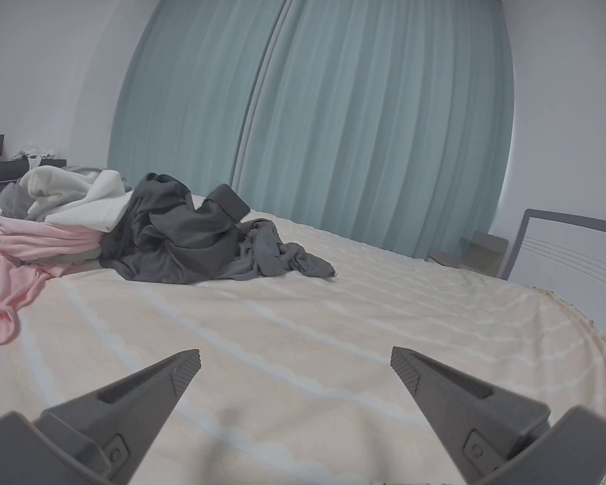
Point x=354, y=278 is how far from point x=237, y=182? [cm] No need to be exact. Approximately 110 centimeters.
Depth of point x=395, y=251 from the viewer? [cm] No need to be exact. Approximately 124 centimeters.
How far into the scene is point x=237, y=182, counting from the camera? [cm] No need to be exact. Approximately 128 centimeters.
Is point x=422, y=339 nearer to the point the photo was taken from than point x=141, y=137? Yes.
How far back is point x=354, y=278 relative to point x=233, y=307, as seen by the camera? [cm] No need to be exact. Approximately 21 centimeters.
